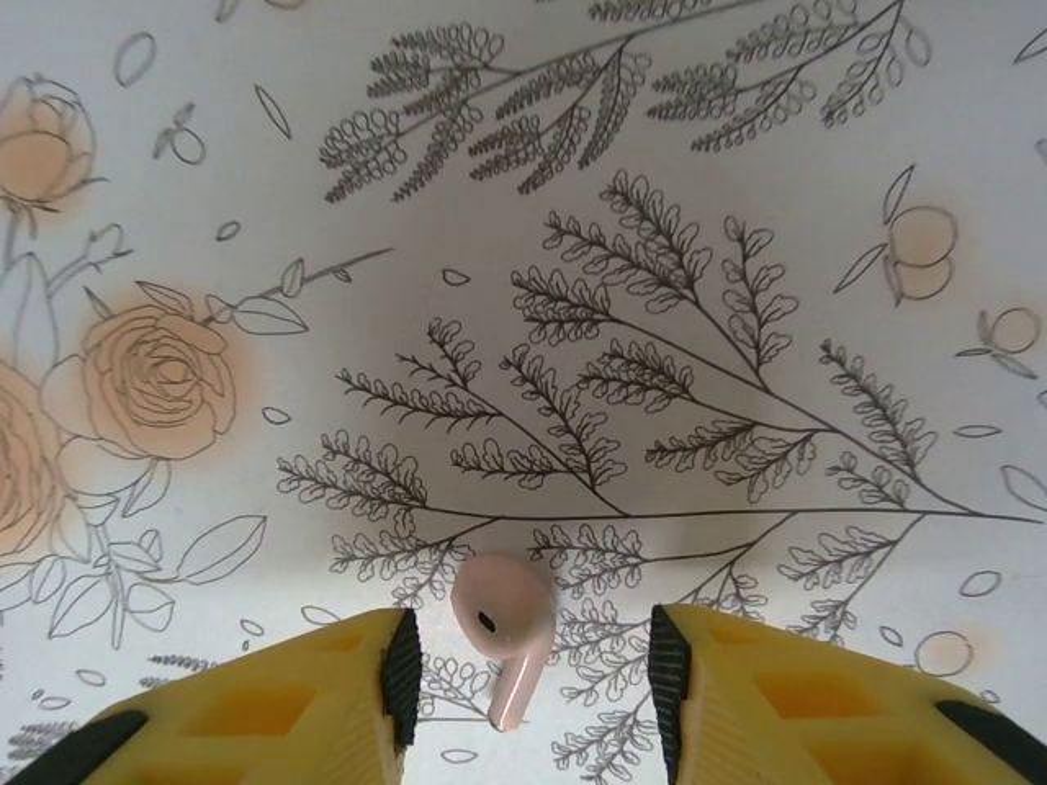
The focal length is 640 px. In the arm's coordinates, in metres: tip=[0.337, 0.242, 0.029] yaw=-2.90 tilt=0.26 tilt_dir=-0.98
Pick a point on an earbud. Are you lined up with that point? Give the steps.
Earbud: at (503, 605)
Going straight down, the gripper lands at: (542, 592)
Offset right in the image ~ -0.007 m
Offset up in the image ~ -0.001 m
Image right, in the arm's axes = (cos(yaw), sin(yaw)) = (cos(-2.90), sin(-2.90)) = (-0.971, -0.239)
Image up, in the arm's axes = (-sin(yaw), cos(yaw)) = (0.239, -0.971)
Move = offset right * image right + offset up * image up = -0.007 * (-0.971, -0.239) + (-0.001) * (0.239, -0.971) = (0.007, 0.003) m
Goal = tip + move = (0.337, 0.242) + (0.007, 0.003) = (0.344, 0.245) m
Distance to move = sqrt(0.007**2 + 0.003**2) = 0.008 m
Lined up (within 0.02 m)? 0.008 < 0.02, so yes
